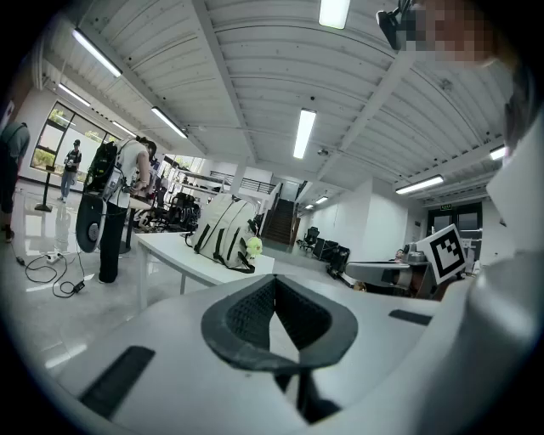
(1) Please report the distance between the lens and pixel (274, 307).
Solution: 0.10 metres
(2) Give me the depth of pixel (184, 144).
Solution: 3.55 metres
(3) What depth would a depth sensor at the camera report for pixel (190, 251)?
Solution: 0.65 metres
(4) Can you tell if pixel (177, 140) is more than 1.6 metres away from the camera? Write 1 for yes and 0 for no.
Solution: 1
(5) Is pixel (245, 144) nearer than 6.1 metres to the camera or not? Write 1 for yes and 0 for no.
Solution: 1
